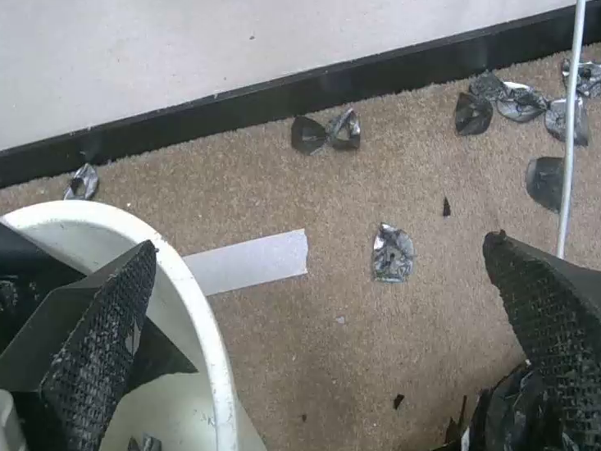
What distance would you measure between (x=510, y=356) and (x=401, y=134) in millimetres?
258

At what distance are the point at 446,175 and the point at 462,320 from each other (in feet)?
0.495

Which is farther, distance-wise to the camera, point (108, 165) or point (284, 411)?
point (108, 165)

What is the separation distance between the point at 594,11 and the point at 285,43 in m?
0.421

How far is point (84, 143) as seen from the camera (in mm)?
622

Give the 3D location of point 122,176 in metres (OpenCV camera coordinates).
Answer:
(-0.286, -0.058, 0.628)

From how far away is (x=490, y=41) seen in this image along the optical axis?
0.567m

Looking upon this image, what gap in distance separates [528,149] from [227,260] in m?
0.414

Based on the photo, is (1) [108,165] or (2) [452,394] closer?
(2) [452,394]

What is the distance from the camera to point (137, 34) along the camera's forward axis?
52.1 centimetres

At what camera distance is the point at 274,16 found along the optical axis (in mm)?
525

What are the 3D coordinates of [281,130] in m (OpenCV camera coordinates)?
(-0.029, -0.106, 0.601)

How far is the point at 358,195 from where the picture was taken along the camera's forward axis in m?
0.539

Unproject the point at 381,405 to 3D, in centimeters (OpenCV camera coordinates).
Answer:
(8.9, 14.8, 43.4)

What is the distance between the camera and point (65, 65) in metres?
0.536

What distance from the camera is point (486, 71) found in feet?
1.938

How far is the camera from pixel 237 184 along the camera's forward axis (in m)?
0.579

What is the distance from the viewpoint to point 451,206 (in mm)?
515

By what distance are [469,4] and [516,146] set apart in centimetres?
15.6

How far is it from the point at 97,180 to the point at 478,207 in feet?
1.877

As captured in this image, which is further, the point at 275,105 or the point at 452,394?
the point at 275,105
